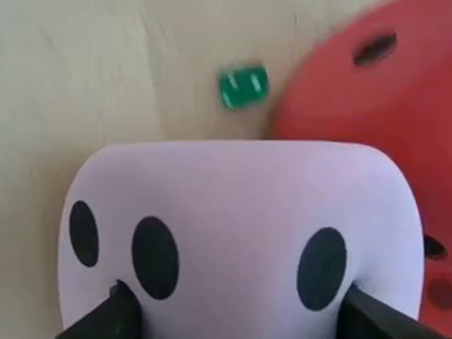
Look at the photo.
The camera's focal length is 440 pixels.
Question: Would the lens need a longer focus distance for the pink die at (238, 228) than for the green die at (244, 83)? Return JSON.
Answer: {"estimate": "no"}

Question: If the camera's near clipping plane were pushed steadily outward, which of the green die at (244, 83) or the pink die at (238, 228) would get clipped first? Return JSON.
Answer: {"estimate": "the pink die"}

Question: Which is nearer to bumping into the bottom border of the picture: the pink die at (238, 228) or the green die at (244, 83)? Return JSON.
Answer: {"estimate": "the pink die"}

